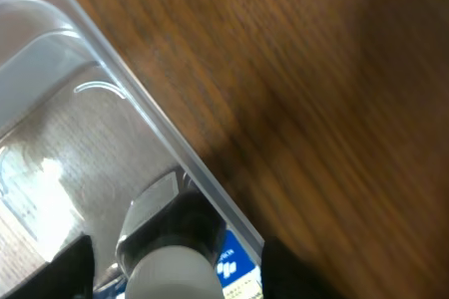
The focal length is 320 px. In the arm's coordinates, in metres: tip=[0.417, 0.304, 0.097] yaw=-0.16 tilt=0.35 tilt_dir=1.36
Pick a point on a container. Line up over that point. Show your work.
Container: pixel (11, 115)
Spot straight below the gripper: (176, 240)
Offset right in the picture ≈ -0.101 m
Offset up in the picture ≈ 0.042 m
Picture right, in the arm's axes = (cos(yaw), sin(yaw)) = (cos(-0.16), sin(-0.16)) = (0.987, -0.159)
Picture up, in the arm's axes = (-sin(yaw), cos(yaw)) = (0.159, 0.987)
Move = offset right · picture right + offset up · picture up = -0.101 · (0.987, -0.159) + 0.042 · (0.159, 0.987) = (-0.093, 0.058) m
Target = tip + move = (0.417, 0.304) + (-0.093, 0.058) = (0.324, 0.362) m
Distance to move = √((-0.093)² + 0.058²) = 0.110 m
Lined up to begin with (within 0.02 m)? 0.110 ≥ 0.02, so no
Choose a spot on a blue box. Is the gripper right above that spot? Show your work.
Blue box: pixel (235, 263)
Spot straight below the gripper: (176, 240)
Offset right in the picture ≈ 0.033 m
Offset up in the picture ≈ -0.036 m
Picture right, in the arm's axes = (cos(yaw), sin(yaw)) = (cos(-0.16), sin(-0.16)) = (0.987, -0.159)
Picture up, in the arm's axes = (-sin(yaw), cos(yaw)) = (0.159, 0.987)
Move = offset right · picture right + offset up · picture up = 0.033 · (0.987, -0.159) + (-0.036) · (0.159, 0.987) = (0.027, -0.041) m
Target = tip + move = (0.417, 0.304) + (0.027, -0.041) = (0.444, 0.263) m
Distance to move = √(0.027² + (-0.041)²) = 0.049 m
Lined up (within 0.02 m)? 0.049 ≥ 0.02, so no
